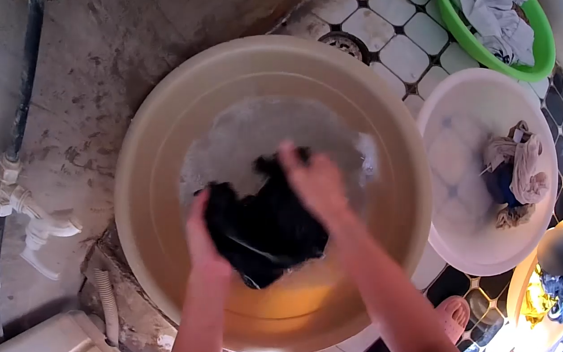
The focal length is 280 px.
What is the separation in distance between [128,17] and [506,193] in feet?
2.183

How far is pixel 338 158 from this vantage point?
456mm

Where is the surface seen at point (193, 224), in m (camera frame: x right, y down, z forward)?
(-0.109, 0.059, 0.323)

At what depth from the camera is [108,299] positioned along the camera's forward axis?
477mm

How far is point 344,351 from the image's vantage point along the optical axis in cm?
48.6

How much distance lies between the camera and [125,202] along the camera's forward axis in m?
0.362

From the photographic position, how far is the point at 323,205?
0.313m

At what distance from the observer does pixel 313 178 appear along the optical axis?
0.325 meters

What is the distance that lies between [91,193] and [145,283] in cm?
19.0

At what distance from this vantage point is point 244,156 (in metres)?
0.467

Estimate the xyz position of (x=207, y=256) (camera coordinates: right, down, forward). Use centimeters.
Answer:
(-9.1, 9.7, 31.6)

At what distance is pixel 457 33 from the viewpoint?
422 millimetres

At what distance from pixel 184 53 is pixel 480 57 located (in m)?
0.551

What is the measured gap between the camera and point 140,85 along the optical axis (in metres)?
0.345

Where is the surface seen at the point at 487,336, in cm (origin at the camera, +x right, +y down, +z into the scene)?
(51.6, 39.6, 45.3)
